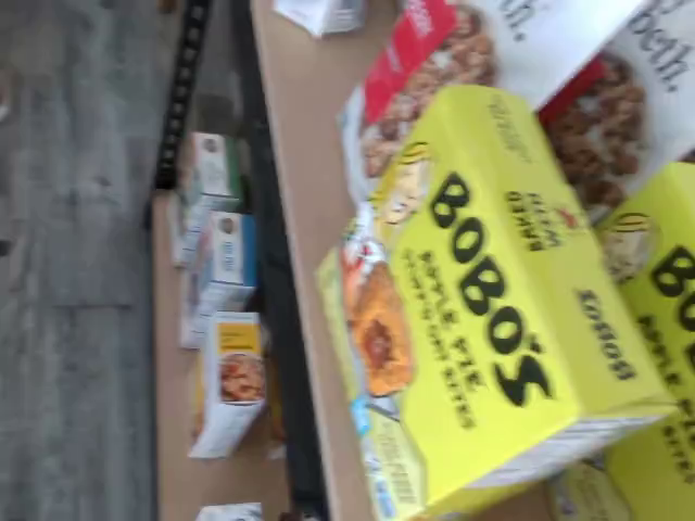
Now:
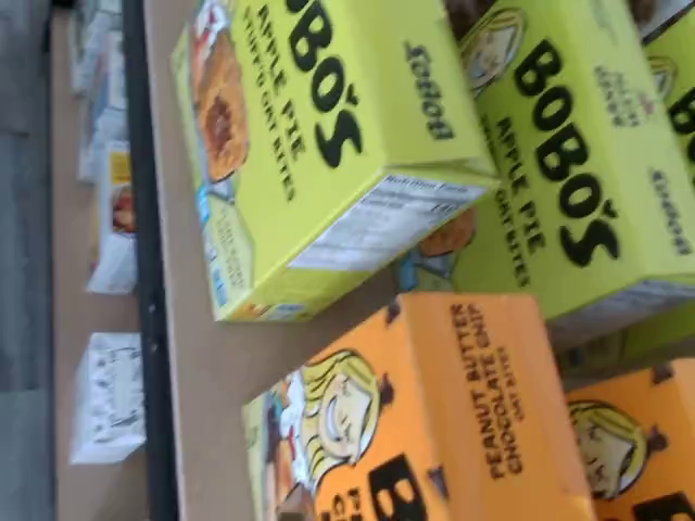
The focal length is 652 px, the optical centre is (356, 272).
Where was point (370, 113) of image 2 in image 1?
[559, 365]
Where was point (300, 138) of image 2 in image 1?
[476, 373]
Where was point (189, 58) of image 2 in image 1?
[339, 279]
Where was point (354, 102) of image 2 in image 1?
[537, 350]
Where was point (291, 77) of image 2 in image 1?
[462, 317]
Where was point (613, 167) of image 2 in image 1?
out of view
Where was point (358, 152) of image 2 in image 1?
[546, 396]
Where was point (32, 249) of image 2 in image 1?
[136, 416]
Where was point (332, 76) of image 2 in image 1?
[510, 324]
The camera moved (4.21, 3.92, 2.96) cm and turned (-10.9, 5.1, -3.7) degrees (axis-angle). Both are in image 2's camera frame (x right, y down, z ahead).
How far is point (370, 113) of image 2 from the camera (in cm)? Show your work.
In image 1: (559, 365)
Lens distortion: small
Corrected for the turn = (559, 365) rotated by (10.9, -5.1, 3.7) degrees = (493, 250)
Parallax in y = 250 − 113 = 137 px
Pixels from centre = 250 − 272 = -22 px
Depth = (focal length × move down − pixels from centre × move ahead) / parallax = (652 × 3.92 − (-22) × 2.96) / 137 = (2555.84 − (-65.12)) / 137 = 2620.96 / 137 = 19.1 cm
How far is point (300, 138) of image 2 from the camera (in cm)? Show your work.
In image 1: (476, 373)
Lens distortion: small
Corrected for the turn = (476, 373) rotated by (10.9, -5.1, 3.7) degrees = (413, 253)
Parallax in y = 253 − 138 = 115 px
Pixels from centre = 253 − 272 = -19 px
Depth = (focal length × move down − pixels from centre × move ahead) / parallax = (652 × 3.92 − (-19) × 2.96) / 115 = (2555.84 − (-56.24)) / 115 = 2612.08 / 115 = 22.7 cm
